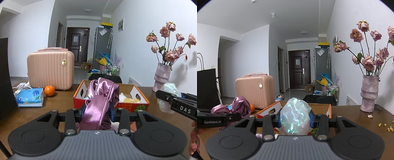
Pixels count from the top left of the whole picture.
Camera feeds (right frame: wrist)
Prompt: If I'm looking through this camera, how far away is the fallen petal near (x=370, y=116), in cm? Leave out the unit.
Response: 39.1

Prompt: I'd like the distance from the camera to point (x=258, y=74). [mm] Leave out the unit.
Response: 649

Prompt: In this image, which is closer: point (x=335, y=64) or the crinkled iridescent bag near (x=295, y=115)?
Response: crinkled iridescent bag near (x=295, y=115)

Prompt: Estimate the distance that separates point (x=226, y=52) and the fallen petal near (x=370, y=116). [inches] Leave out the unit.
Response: 190.7

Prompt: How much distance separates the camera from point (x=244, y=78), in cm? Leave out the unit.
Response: 58.7

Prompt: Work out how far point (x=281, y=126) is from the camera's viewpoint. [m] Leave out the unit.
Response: 0.101

